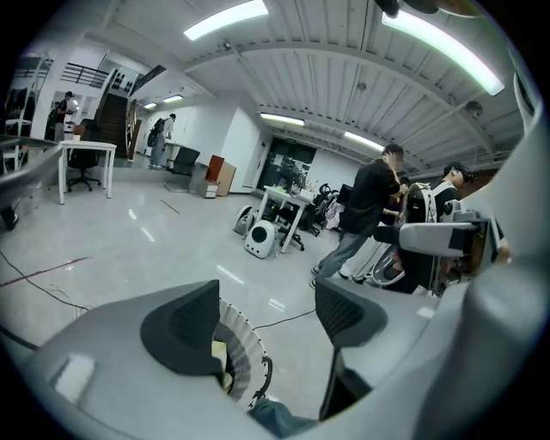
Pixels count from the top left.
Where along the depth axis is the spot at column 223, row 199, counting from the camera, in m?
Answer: 3.218 m
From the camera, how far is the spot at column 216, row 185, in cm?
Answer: 287.6 cm
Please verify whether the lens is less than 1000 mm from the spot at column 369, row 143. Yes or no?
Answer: no
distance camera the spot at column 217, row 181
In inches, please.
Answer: 121.3 in
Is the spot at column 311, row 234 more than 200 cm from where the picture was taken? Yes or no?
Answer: yes
